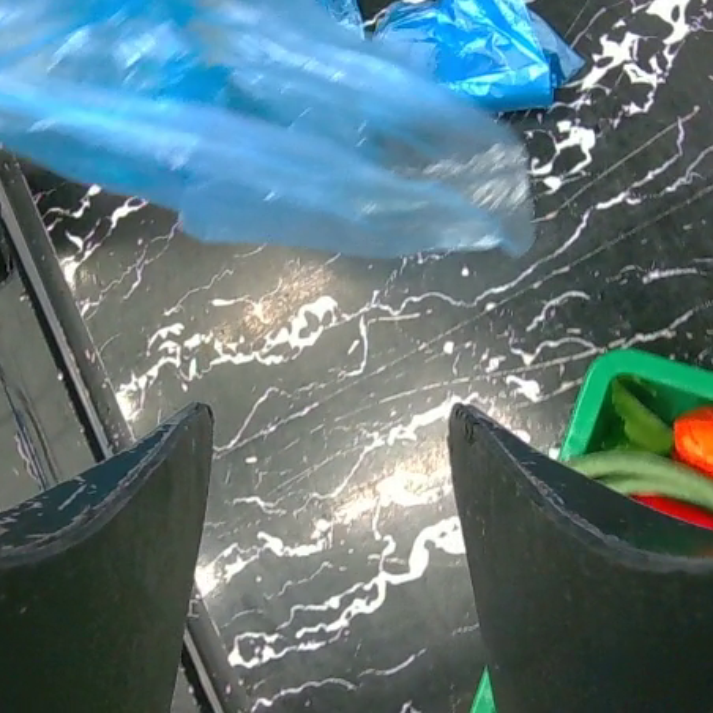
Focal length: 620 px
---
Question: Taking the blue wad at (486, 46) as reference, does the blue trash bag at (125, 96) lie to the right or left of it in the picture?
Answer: left

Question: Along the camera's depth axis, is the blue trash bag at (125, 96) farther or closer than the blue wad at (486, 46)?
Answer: closer

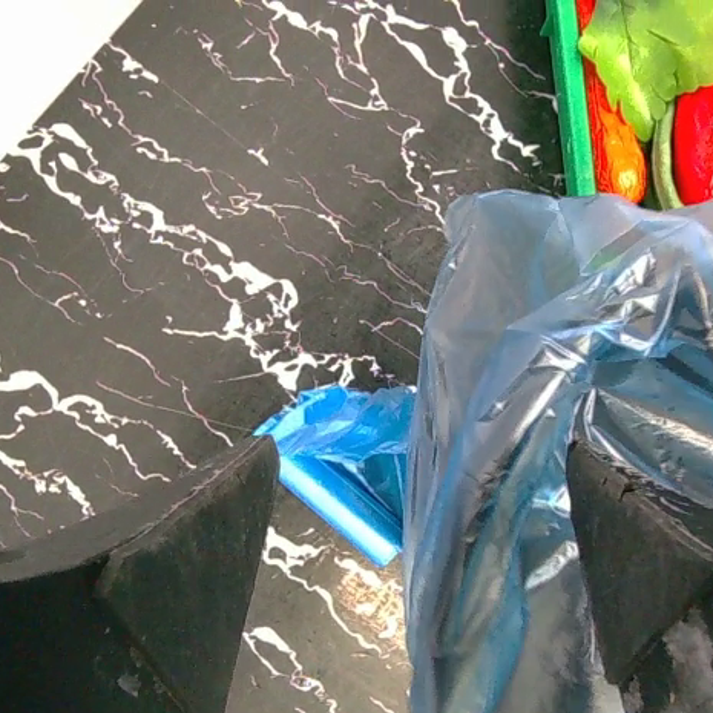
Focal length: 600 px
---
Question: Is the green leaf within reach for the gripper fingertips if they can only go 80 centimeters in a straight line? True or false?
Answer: true

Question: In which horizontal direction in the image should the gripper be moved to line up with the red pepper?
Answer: right

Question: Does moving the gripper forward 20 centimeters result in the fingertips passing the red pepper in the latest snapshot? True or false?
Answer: false

